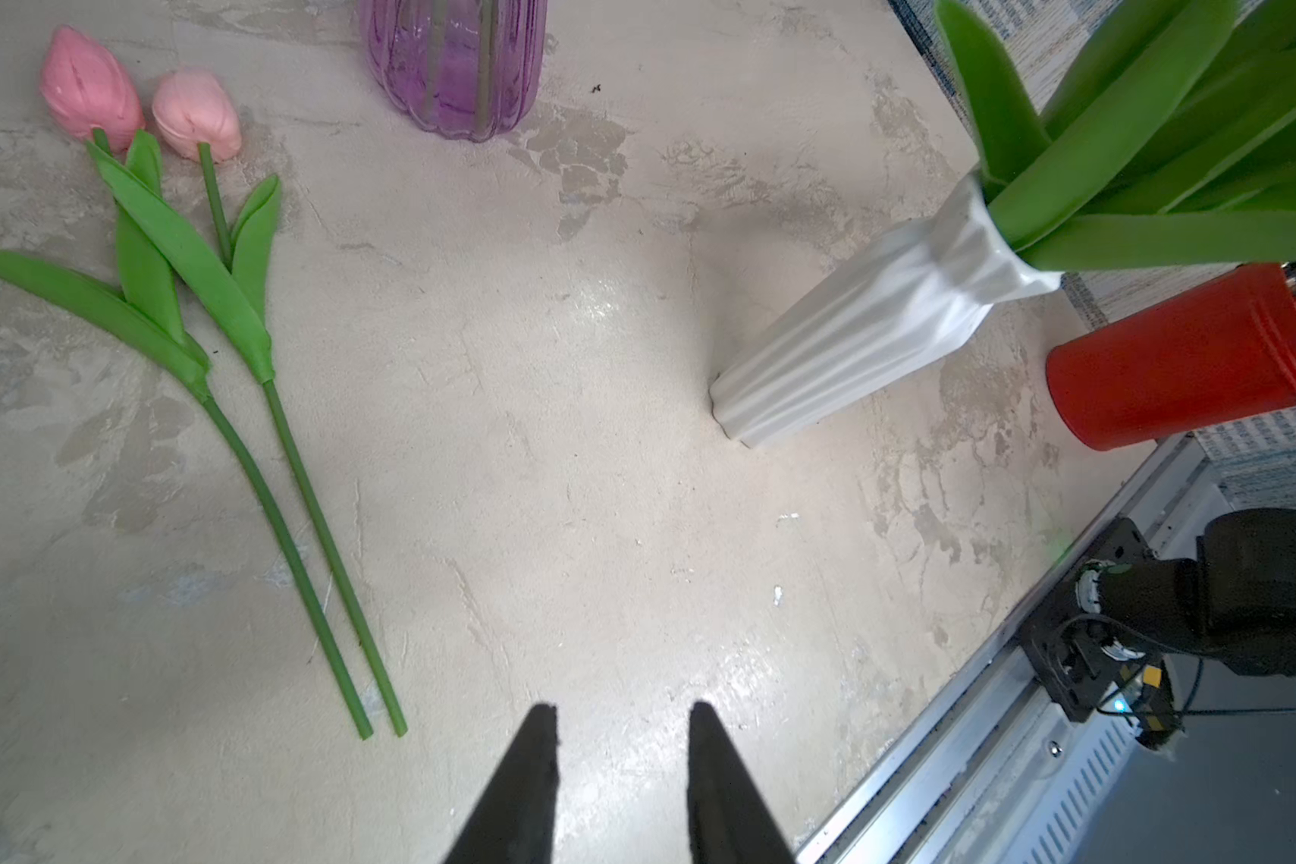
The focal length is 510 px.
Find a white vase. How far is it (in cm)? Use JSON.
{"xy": [902, 305], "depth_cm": 21.3}
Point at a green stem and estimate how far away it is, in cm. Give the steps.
Pixel: (204, 146)
Edge pixels: (202, 142), (230, 268)
Size in the image = √((230 - 202)² + (268 - 142)²) = 129 px
Physical size ≈ 6.3 cm
Depth = focal length × physical size / size in the image = 510 × 6.3 / 129 = 24.9 cm
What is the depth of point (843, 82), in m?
0.53
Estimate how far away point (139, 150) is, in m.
0.24
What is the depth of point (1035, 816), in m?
0.34
